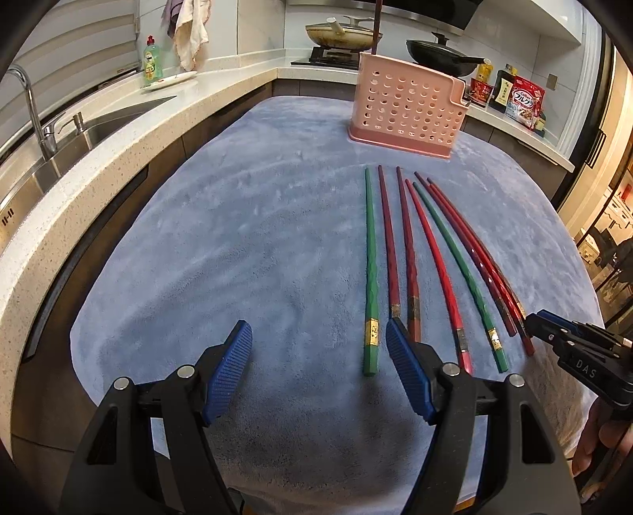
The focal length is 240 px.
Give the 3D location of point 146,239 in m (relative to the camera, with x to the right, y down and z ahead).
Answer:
(-0.166, -0.017, 0.194)

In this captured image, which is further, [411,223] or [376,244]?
[411,223]

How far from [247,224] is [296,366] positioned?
13.2 cm

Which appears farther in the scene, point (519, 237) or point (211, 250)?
point (519, 237)

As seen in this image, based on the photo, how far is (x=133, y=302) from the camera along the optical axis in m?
0.153

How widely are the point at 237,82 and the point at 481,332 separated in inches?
24.21

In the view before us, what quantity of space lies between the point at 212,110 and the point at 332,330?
0.443 metres

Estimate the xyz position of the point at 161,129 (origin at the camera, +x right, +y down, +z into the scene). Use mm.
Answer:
(-222, -181, 259)

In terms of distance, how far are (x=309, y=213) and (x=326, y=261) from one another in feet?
0.190

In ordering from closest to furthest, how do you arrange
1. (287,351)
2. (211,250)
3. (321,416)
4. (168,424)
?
(168,424) < (321,416) < (287,351) < (211,250)

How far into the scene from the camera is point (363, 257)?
202mm

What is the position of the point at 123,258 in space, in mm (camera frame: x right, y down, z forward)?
(-185, 1, 178)

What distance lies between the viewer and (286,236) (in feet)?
0.685

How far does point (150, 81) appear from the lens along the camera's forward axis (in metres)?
0.576

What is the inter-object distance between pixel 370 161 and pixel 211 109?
0.317 m

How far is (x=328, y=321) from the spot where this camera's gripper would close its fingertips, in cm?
3.6

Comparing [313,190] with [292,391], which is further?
[313,190]

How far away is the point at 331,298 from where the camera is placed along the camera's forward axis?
0.176m

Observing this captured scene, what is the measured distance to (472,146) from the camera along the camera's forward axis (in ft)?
1.455

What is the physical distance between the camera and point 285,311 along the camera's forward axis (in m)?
0.166

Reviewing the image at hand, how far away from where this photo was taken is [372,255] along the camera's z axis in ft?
0.660

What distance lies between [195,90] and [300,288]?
19.90 inches

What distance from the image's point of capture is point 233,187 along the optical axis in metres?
0.248

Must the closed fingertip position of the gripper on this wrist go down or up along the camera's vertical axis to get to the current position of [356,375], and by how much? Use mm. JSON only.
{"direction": "down", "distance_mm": 41}

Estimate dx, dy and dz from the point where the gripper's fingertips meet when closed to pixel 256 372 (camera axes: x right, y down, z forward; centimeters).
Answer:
(-3.8, 3.7, 0.7)

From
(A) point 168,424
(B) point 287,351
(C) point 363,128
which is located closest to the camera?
(A) point 168,424

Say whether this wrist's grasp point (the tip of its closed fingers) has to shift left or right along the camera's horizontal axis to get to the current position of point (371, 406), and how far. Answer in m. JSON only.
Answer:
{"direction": "right", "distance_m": 0.034}
